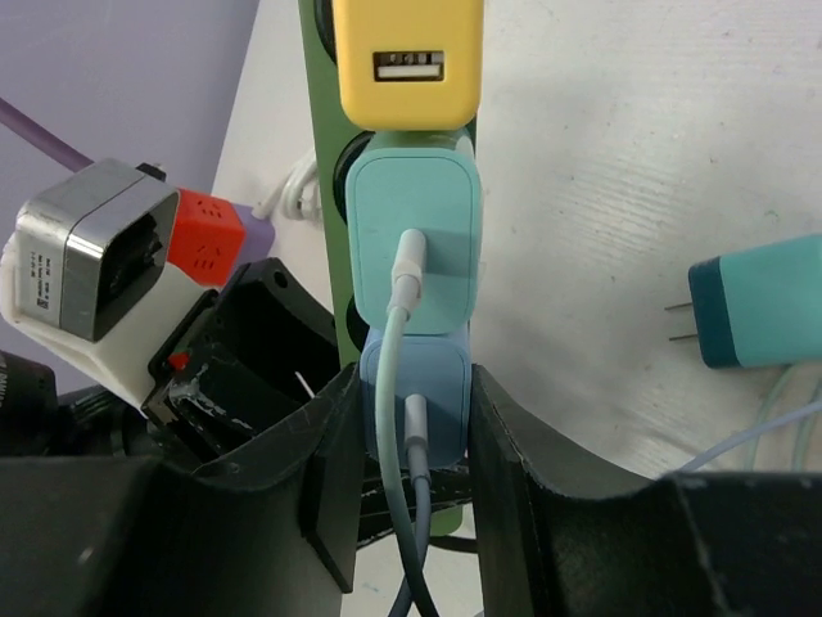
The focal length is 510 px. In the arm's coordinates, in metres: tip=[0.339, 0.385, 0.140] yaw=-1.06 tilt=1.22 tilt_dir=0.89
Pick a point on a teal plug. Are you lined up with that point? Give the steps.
Teal plug: at (758, 296)
Going straight down, the gripper lands at: (603, 389)
Offset right in the picture ~ 0.071 m
Offset up in the picture ~ 0.028 m
Picture right, in the arm's axes = (cos(yaw), sin(yaw)) = (cos(-1.06), sin(-1.06)) = (0.489, -0.872)
Picture up, in the arm's axes = (-sin(yaw), cos(yaw)) = (0.872, 0.489)
Move = offset right * picture right + offset up * picture up = 0.071 * (0.489, -0.872) + 0.028 * (0.872, 0.489) = (0.059, -0.048) m
Goal = tip + move = (0.339, 0.385) + (0.059, -0.048) = (0.398, 0.337) m
Distance to move = sqrt(0.059**2 + (-0.048)**2) = 0.076 m
Lined up (within 0.02 m)? 0.076 >= 0.02, so no
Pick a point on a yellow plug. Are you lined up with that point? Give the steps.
Yellow plug: at (409, 54)
Going straight down, the gripper lands at: (603, 389)
Offset right in the picture ~ 0.045 m (as if seen from straight overhead; perspective puts the point's pixel left of the landing spot)
Offset up in the picture ~ 0.056 m
Picture right, in the arm's axes = (cos(yaw), sin(yaw)) = (cos(-1.06), sin(-1.06)) = (0.489, -0.872)
Picture up, in the arm's axes = (-sin(yaw), cos(yaw)) = (0.872, 0.489)
Move = offset right * picture right + offset up * picture up = 0.045 * (0.489, -0.872) + 0.056 * (0.872, 0.489) = (0.071, -0.012) m
Goal = tip + move = (0.339, 0.385) + (0.071, -0.012) = (0.410, 0.373) m
Distance to move = sqrt(0.071**2 + (-0.012)**2) = 0.072 m
Lined up (within 0.02 m)? 0.072 >= 0.02, so no
